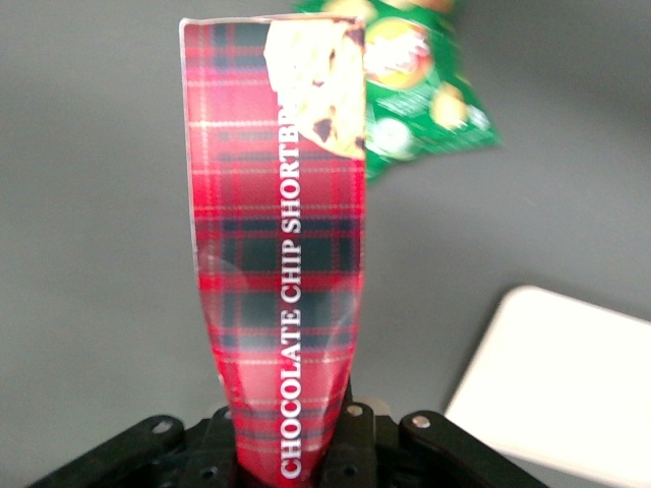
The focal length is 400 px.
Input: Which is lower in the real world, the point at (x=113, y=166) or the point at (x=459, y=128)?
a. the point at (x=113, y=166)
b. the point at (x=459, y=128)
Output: a. the point at (x=113, y=166)
